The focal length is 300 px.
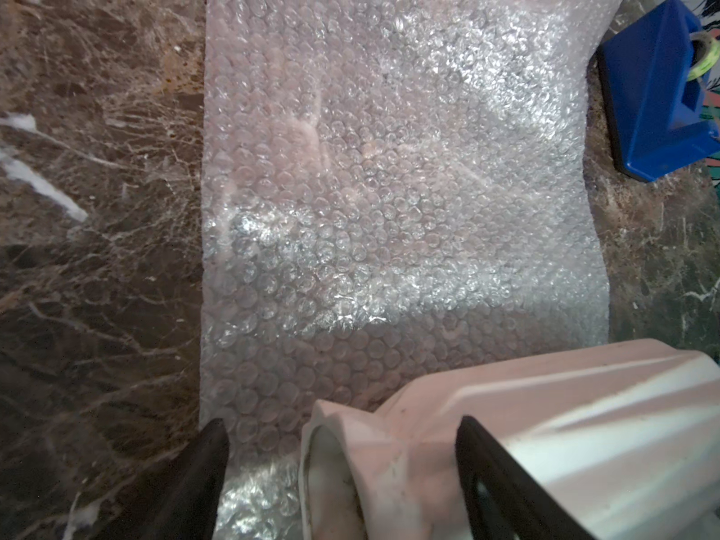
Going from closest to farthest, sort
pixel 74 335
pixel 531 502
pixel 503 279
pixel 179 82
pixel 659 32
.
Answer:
pixel 531 502 < pixel 74 335 < pixel 179 82 < pixel 503 279 < pixel 659 32

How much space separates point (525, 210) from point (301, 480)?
8.99 inches

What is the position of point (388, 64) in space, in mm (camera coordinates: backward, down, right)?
(-198, -127, 18)

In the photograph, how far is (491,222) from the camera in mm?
221

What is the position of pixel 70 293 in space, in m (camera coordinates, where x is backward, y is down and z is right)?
(-0.109, 0.008, -0.111)

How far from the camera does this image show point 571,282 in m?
0.260

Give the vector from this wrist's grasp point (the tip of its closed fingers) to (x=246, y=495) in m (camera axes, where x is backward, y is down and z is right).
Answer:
(-0.031, 0.041, -0.042)

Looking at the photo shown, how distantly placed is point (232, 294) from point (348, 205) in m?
0.076

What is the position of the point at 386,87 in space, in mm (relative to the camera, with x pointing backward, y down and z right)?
(-195, -111, 16)

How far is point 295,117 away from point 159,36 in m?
0.072

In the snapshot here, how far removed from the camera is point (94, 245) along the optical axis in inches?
4.50

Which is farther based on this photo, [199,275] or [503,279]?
[503,279]

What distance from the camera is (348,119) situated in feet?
0.582

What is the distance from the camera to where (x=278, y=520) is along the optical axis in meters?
0.132

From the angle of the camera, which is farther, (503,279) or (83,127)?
(503,279)

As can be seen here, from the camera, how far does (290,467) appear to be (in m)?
0.137

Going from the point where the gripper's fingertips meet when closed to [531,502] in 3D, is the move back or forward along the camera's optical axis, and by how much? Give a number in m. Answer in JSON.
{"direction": "back", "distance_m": 0.030}

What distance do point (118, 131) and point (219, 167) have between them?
42mm

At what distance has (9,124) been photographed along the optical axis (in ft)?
0.349

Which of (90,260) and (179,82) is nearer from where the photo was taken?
(90,260)

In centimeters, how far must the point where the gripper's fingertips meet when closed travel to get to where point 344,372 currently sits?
6.0

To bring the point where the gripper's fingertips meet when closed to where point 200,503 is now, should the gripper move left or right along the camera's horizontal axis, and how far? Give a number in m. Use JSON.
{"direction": "left", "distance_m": 0.036}

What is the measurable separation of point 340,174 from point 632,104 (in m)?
0.349

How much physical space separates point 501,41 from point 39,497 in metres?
0.366

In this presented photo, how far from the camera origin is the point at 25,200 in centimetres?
10.6

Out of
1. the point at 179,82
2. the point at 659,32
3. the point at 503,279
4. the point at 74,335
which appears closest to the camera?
the point at 74,335

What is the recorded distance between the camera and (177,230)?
0.423 ft
